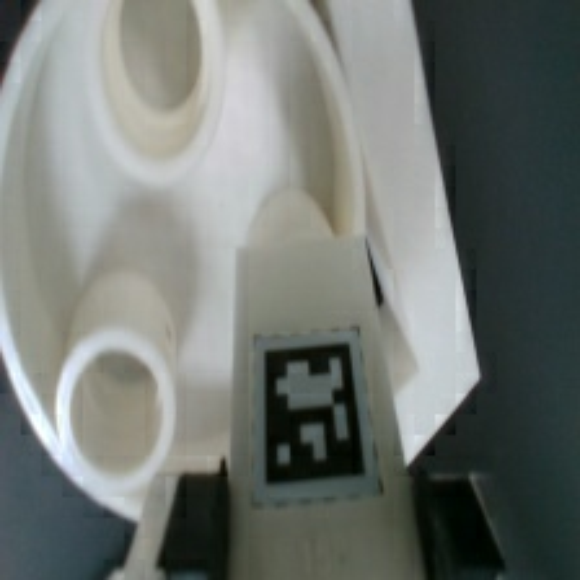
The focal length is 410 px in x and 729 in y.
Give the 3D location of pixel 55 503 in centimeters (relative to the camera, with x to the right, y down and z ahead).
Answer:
(-9.1, 4.7, 15.6)

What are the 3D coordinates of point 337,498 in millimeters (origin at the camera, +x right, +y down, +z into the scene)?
(8, 21, 72)

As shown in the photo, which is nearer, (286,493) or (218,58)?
(286,493)

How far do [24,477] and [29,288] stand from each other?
54mm

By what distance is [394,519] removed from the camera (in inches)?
2.77

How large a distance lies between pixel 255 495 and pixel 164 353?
0.065 meters

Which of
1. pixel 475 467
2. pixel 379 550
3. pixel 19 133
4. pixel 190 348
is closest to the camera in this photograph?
pixel 379 550

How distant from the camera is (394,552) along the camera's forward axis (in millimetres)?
68

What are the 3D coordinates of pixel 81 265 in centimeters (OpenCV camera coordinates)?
(-6.7, -0.4, 13.0)

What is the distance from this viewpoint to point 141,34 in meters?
0.119

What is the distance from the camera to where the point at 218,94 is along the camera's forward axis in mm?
127

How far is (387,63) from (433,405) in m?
0.076

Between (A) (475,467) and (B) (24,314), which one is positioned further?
(A) (475,467)

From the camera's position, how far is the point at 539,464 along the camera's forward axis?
0.731 feet

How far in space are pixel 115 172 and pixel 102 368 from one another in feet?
0.133

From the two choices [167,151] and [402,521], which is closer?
[402,521]

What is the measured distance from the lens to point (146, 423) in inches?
5.48

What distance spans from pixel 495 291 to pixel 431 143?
8.2cm

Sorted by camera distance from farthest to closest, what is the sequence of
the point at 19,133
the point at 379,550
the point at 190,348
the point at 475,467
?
the point at 475,467
the point at 190,348
the point at 19,133
the point at 379,550

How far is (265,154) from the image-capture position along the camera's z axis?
0.444ft

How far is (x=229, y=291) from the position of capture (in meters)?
0.145

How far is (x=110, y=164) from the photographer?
0.408ft

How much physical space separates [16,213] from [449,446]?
0.609ft
